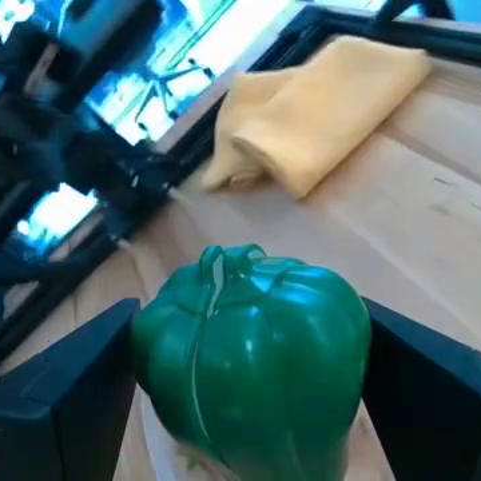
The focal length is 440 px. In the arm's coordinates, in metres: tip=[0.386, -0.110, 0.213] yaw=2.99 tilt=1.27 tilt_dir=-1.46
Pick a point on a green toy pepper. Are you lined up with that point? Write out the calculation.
Green toy pepper: at (253, 353)
Going straight down, the gripper lands at: (249, 317)
Offset right in the image ≈ 0.013 m
Offset up in the image ≈ -0.024 m
Image right, in the arm's axes = (cos(yaw), sin(yaw)) = (cos(2.99), sin(2.99)) = (-0.989, 0.151)
Image up, in the arm's axes = (-sin(yaw), cos(yaw)) = (-0.151, -0.989)
Move = offset right × image right + offset up × image up = 0.013 × (-0.989, 0.151) + (-0.024) × (-0.151, -0.989) = (-0.009, 0.026) m
Target = tip + move = (0.386, -0.110) + (-0.009, 0.026) = (0.377, -0.084) m
Length of the move = √((-0.009)² + 0.026²) = 0.028 m
Lined up (within 0.02 m)? 0.028 ≥ 0.02, so no
